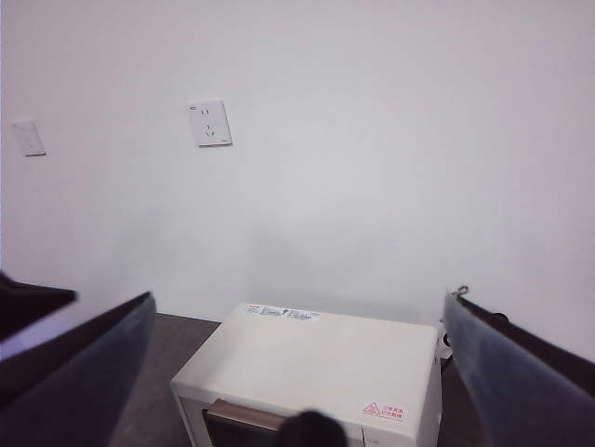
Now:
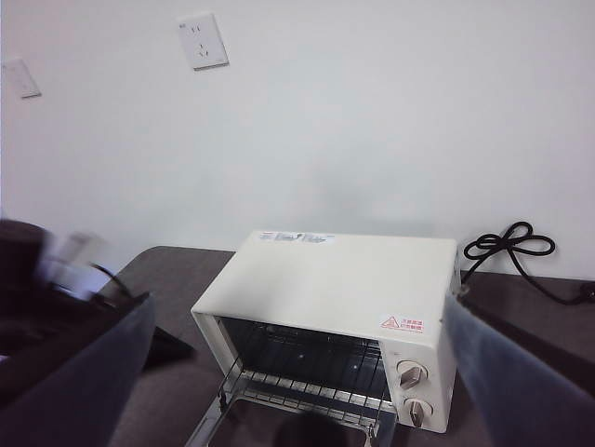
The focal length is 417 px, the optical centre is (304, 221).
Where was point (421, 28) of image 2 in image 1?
[409, 131]
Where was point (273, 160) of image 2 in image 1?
[265, 235]
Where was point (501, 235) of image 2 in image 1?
hidden
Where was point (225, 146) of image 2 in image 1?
[219, 218]
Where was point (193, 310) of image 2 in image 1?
[172, 382]
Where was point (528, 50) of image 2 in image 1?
[503, 159]
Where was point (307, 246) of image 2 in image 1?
[292, 323]
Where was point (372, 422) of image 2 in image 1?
out of view
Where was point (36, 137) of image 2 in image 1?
[33, 194]
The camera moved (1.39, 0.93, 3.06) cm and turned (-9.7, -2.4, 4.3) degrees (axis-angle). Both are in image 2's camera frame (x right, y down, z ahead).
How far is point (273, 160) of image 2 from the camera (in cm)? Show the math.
Same point in image 1: (265, 235)
Lens distortion: small
Corrected for the turn = (265, 235) rotated by (9.7, 2.4, -4.3) degrees = (281, 166)
Shift in x = 281 − 273 = 8 px, too small to triangulate
Depth by eye ≈ 90.0 cm
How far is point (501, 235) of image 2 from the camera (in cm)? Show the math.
Same point in image 1: hidden, so can't triangulate
Depth by eye ≈ 78.8 cm
